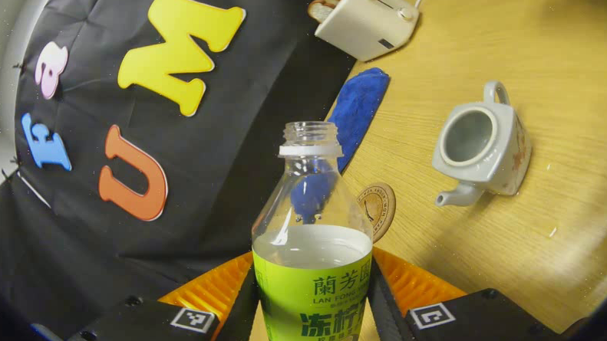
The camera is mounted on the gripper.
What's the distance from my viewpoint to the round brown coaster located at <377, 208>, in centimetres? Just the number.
25.8
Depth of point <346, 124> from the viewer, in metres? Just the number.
0.424
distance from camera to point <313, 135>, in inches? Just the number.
3.6
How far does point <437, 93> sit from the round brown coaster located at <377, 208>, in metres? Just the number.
0.167
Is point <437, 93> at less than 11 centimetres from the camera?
no
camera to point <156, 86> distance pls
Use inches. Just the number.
20.0
